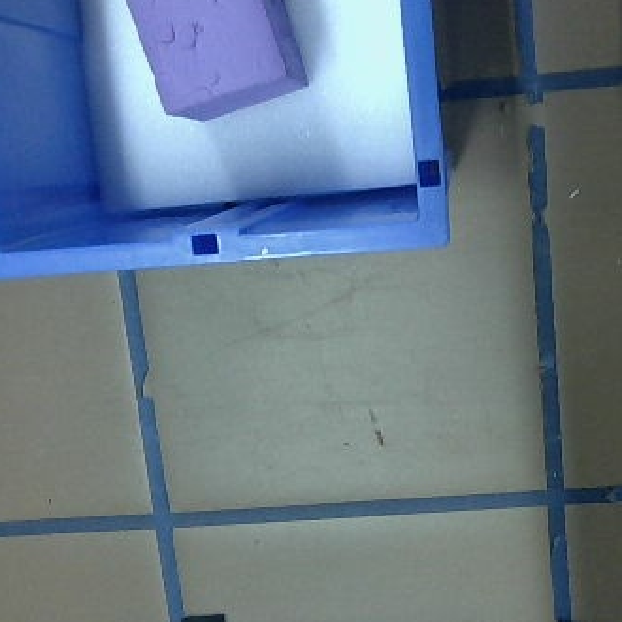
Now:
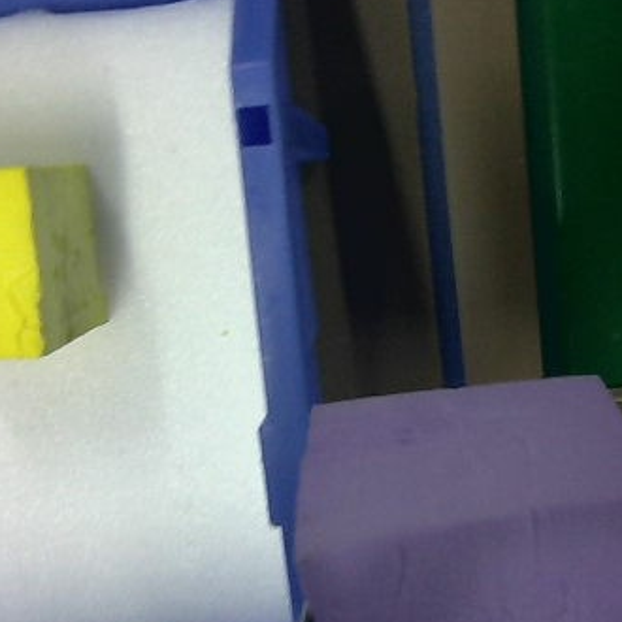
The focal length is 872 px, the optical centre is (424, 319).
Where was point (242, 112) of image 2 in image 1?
out of view
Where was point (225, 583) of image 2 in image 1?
[330, 145]
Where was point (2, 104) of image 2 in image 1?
out of view
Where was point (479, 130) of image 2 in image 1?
out of view
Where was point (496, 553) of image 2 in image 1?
out of view
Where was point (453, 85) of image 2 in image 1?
out of view
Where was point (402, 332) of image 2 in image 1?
out of view
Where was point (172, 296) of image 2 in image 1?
out of view
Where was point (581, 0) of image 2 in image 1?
out of view
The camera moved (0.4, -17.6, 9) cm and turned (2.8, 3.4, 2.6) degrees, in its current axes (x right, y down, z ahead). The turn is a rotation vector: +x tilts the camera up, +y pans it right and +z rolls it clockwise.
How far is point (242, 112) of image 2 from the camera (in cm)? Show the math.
In image 1: out of view, so can't triangulate
Depth by eye ≈ 23.2 cm
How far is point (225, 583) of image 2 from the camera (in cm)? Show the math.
In image 1: (330, 145)
Lens distortion: small
Corrected for the turn = (330, 145) rotated by (-2.8, -3.4, -2.6) degrees = (271, 193)
Shift in y = 193 − 583 = -390 px
Pixels from centre = 193 − 319 = -126 px
Depth = (focal length × move down − pixels from centre × move ahead) / shift = (872 × (-17.6) − (-126) × 9) / (-390) = (-15347.2 − (-1134)) / (-390) = -14213.2 / (-390) = 36.4 cm
